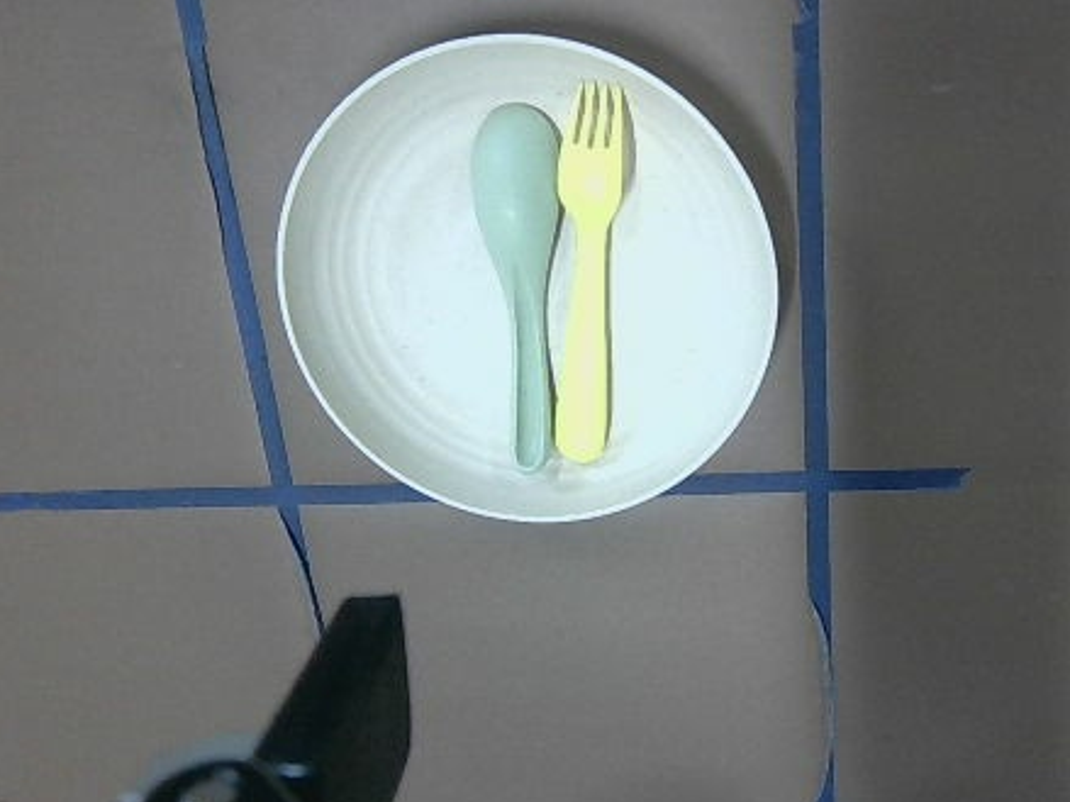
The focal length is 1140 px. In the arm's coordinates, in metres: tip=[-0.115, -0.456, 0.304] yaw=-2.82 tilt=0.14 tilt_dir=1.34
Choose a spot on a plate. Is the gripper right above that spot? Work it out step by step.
Plate: at (388, 303)
Where the gripper would land: (764, 207)
Gap right in the image ≈ -0.158 m
Gap up in the image ≈ -0.047 m
Image right, in the arm's axes = (cos(yaw), sin(yaw)) = (cos(-2.82), sin(-2.82)) = (-0.949, -0.316)
Image up, in the arm's axes = (-sin(yaw), cos(yaw)) = (0.316, -0.949)
Move = gap right * image right + gap up * image up = -0.158 * (-0.949, -0.316) + (-0.047) * (0.316, -0.949) = (0.135, 0.095) m
New position = tip + move = (-0.115, -0.456) + (0.135, 0.095) = (0.020, -0.361) m
Length of the move = sqrt(0.135^2 + 0.095^2) = 0.165 m
Lined up (within 0.02 m)? 0.165 >= 0.02, so no
